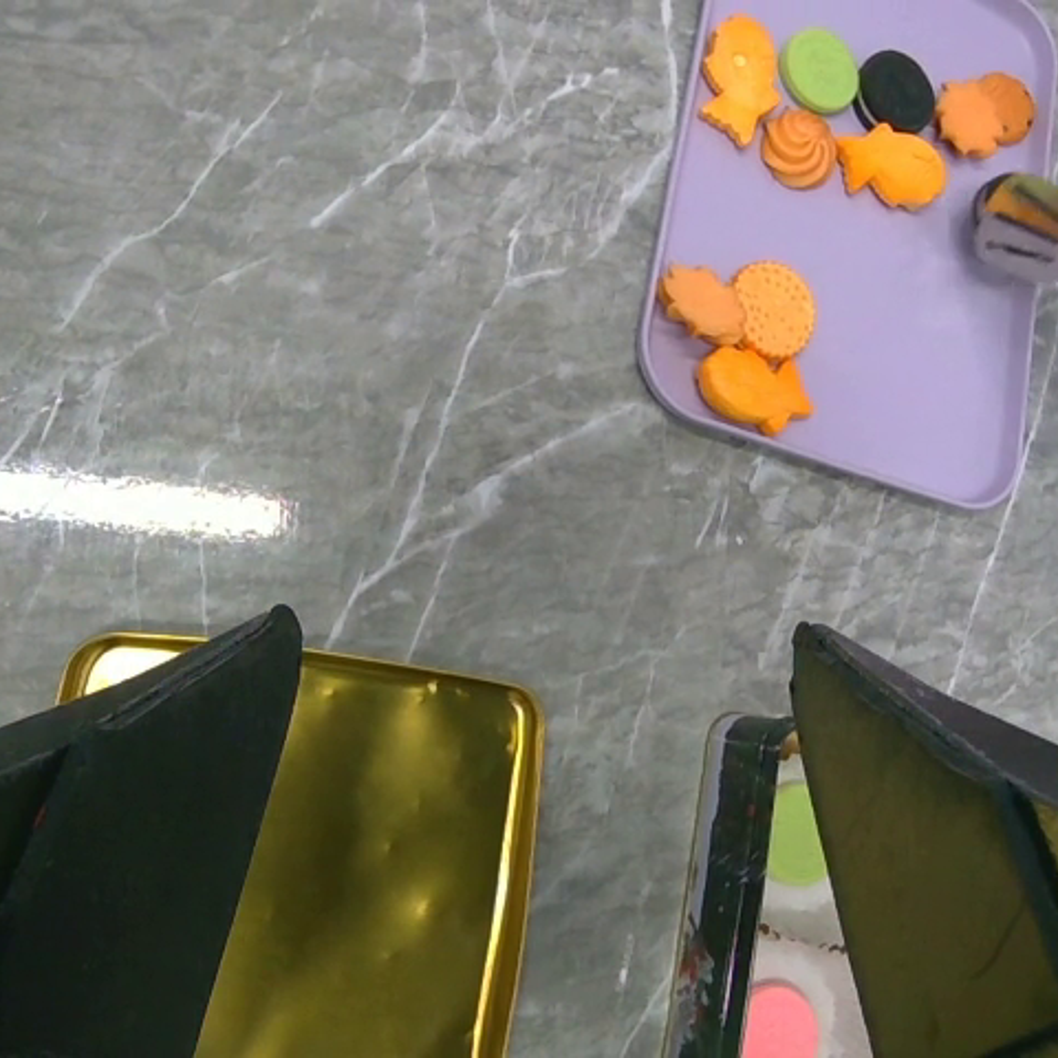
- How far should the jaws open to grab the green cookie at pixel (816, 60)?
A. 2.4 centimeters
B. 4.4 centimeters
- B
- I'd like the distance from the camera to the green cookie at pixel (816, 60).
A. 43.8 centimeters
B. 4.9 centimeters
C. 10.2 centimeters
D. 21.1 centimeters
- A
